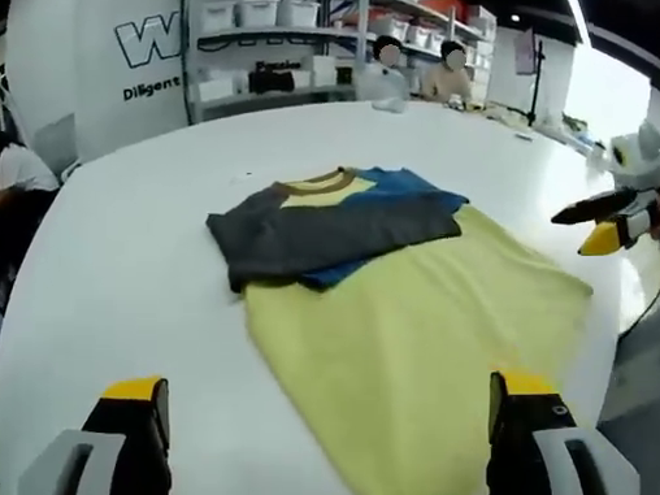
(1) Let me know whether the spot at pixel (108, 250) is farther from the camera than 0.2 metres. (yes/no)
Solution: yes
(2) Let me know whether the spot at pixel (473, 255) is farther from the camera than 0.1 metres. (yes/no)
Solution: yes
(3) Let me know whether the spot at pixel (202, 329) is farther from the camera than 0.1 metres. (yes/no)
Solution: yes
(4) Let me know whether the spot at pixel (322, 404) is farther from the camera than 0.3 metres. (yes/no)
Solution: no
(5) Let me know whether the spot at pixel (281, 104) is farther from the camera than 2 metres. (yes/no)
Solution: yes
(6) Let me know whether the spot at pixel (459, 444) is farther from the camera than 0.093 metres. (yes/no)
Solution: yes
